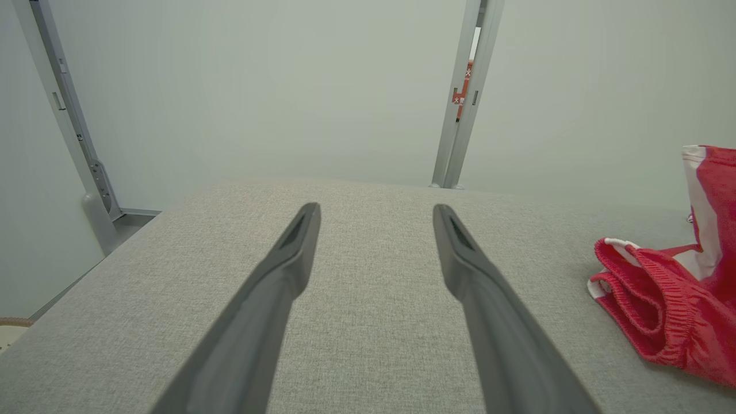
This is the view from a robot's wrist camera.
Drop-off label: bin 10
The garment at [660, 310] and the spot at [95, 218]: distance (inches)? Roughly is fine.
Answer: It's about 37 in.
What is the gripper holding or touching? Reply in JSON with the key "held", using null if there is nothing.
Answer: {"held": null}
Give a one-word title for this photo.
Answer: Gripper
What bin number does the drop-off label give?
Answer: The drop-off label gives bin 10.
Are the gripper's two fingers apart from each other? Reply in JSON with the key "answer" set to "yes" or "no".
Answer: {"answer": "yes"}
